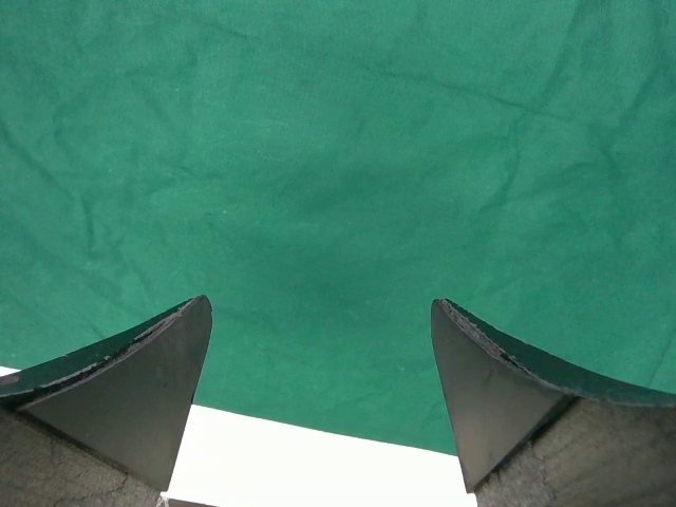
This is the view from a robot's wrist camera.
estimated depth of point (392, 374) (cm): 35
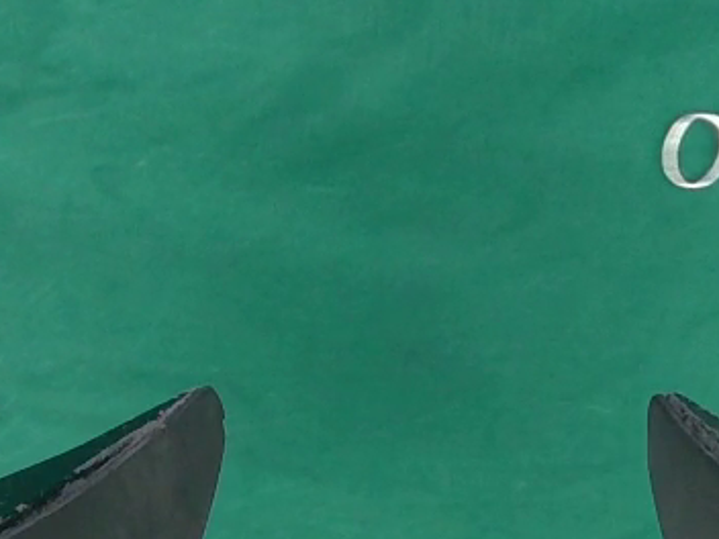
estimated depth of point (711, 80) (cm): 29
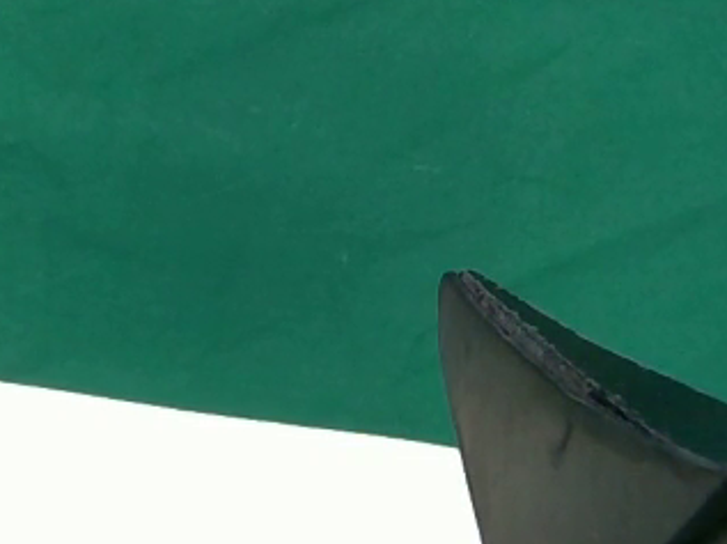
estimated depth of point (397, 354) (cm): 37
